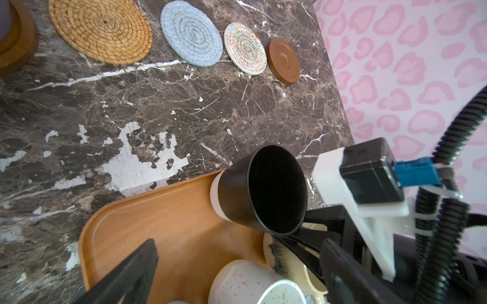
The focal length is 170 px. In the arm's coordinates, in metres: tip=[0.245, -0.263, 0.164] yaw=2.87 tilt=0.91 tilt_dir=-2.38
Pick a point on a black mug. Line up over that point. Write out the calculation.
Black mug: at (237, 195)
Going straight down, the gripper lands at: (168, 224)
Error right in the image ≈ 0.044 m
Error up in the image ≈ 0.031 m
Image right, in the arm's axes = (cos(yaw), sin(yaw)) = (cos(2.87), sin(2.87)) = (-0.963, 0.268)
Image up, in the arm's axes = (-sin(yaw), cos(yaw)) = (-0.268, -0.963)
Move = error right · image right + error up · image up = 0.044 · (-0.963, 0.268) + 0.031 · (-0.268, -0.963) = (-0.051, -0.018) m
New position = tip + move = (0.245, -0.263) + (-0.051, -0.018) = (0.194, -0.281) m
Distance to move = √((-0.051)² + (-0.018)²) = 0.054 m
Lined up already (within 0.02 m)? 0.054 ≥ 0.02, so no
